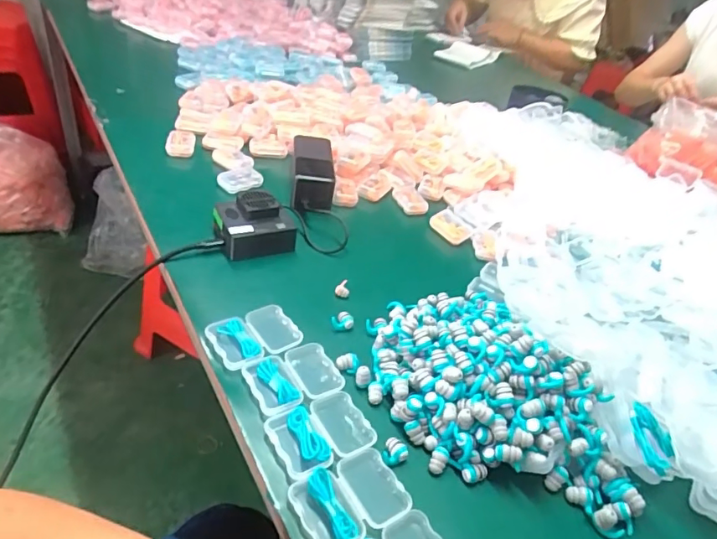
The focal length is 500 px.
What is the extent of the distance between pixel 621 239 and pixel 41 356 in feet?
4.342

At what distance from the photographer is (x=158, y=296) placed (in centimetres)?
128.7

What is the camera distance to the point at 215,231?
575mm

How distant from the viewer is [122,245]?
159.8cm

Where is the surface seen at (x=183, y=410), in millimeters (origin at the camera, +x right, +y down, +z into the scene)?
(-424, 342, 1222)

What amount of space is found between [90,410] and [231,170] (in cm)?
83.0

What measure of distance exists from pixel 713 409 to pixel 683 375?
38 mm

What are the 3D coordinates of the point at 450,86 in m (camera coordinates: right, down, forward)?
(0.244, -0.486, 1.335)

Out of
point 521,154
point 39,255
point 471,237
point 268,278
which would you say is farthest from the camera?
point 39,255

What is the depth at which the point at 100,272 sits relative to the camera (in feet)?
5.100

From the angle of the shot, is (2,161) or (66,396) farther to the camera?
(2,161)

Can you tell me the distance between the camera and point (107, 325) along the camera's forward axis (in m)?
1.386

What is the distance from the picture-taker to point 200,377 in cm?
128.2

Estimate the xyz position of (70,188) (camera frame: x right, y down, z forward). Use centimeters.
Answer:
(-102.8, -29.0, 179.4)

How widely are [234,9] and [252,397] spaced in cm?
112.7

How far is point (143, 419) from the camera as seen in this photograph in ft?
3.947

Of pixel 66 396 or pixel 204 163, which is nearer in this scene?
pixel 204 163

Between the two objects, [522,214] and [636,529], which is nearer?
[636,529]

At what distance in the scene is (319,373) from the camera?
1.445 feet

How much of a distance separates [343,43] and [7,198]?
1209mm

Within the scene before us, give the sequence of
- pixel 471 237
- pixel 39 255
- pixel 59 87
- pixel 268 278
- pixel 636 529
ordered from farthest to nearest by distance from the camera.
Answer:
pixel 59 87 → pixel 39 255 → pixel 471 237 → pixel 268 278 → pixel 636 529

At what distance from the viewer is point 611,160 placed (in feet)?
2.593

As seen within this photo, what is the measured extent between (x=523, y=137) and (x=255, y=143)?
43.6 centimetres
